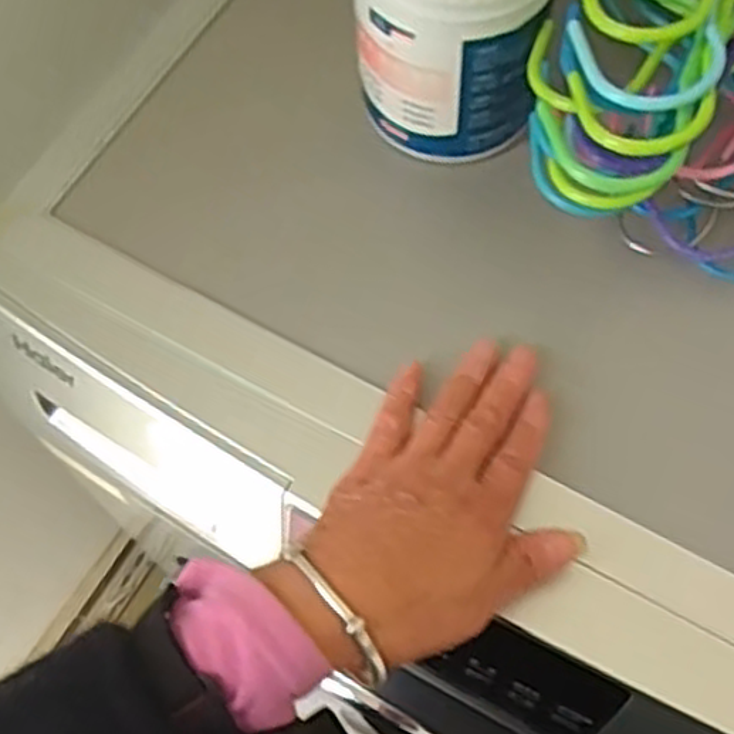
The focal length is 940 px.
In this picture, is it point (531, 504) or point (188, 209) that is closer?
point (531, 504)

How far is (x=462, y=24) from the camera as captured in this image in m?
0.413

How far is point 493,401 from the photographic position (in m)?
0.411

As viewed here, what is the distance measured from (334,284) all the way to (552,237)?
0.121 metres

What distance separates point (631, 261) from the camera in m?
0.504

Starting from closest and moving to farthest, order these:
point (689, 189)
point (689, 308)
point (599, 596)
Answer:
1. point (599, 596)
2. point (689, 189)
3. point (689, 308)

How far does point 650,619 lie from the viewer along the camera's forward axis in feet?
1.288

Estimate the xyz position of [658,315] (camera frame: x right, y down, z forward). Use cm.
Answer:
(15.8, -2.7, 50.7)

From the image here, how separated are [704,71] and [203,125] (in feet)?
0.859

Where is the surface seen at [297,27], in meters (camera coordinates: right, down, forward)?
(-0.036, -0.183, 0.550)

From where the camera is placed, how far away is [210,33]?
53.7 cm

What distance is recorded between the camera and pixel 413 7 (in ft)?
1.352

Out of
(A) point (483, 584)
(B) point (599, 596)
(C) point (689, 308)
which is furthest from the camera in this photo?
(C) point (689, 308)

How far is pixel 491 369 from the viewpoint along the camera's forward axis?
42.7 cm

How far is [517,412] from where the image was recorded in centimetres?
41.3

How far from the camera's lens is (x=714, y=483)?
1.668ft

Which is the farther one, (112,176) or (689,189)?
(112,176)

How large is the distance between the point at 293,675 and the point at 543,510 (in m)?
0.147

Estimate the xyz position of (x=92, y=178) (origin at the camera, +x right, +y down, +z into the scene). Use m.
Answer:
(-0.137, -0.093, 0.502)

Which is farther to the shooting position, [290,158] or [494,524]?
[290,158]

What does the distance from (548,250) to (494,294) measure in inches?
1.45

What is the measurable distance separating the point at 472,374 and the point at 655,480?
15.9 cm

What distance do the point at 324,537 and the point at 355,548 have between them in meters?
0.014
